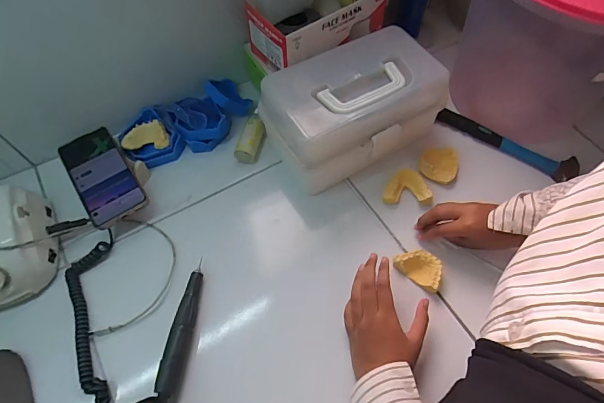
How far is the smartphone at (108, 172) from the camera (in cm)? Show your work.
Opposite edges: (83, 134), (122, 217)
True size across the line of sight ≈ 13.1 cm
Size in the image = √((122 - 83)² + (217 - 134)²) = 92 px
Focal length ≈ 380 px
Depth = focal length × true size / size in the image = 380 × 13.1 / 92 = 54.1 cm
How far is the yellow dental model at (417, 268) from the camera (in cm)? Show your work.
Opposite edges: (393, 258), (439, 288)
True size across the line of sight ≈ 7.6 cm
Size in the image = √((439 - 393)² + (288 - 258)²) = 55 px
Depth = focal length × true size / size in the image = 380 × 7.6 / 55 = 52.5 cm
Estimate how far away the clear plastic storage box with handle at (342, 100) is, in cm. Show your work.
Opposite edges: (274, 146), (435, 58)
True size across the line of sight ≈ 28.1 cm
Size in the image = √((435 - 274)² + (146 - 58)²) = 183 px
Depth = focal length × true size / size in the image = 380 × 28.1 / 183 = 58.3 cm
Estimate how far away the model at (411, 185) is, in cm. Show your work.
Opposite edges: (383, 194), (432, 194)
True size across the line of sight ≈ 7.7 cm
Size in the image = 432 - 383 = 49 px
Depth = focal length × true size / size in the image = 380 × 7.7 / 49 = 59.7 cm
